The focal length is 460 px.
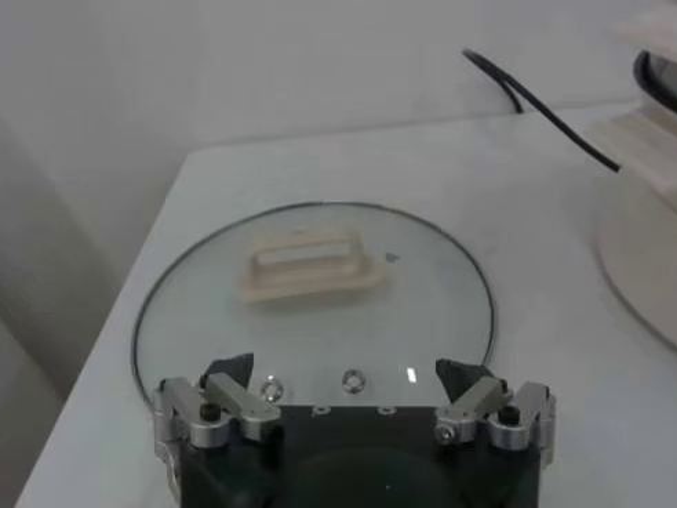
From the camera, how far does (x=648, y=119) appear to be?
10.75 inches

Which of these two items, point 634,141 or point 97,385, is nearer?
point 634,141

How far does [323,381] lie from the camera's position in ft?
0.984

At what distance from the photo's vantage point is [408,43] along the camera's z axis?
551 millimetres

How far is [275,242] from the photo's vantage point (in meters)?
0.323

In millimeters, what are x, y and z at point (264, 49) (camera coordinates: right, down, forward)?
(-90, -246, 542)

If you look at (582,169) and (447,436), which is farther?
(582,169)

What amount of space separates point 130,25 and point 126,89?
0.076 m

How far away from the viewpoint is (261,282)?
0.333 m

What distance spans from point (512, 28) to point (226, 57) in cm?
34.6

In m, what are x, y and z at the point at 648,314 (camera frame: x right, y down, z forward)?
(0.208, 0.040, 0.309)

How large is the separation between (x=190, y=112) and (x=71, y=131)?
0.162m

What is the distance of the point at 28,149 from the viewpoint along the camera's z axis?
0.589 meters

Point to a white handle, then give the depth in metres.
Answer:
[309,267], 0.332 metres

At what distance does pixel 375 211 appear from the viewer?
45.0 centimetres

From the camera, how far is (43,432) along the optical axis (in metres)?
0.662

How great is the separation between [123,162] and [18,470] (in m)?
0.447

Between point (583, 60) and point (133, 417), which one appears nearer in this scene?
point (133, 417)
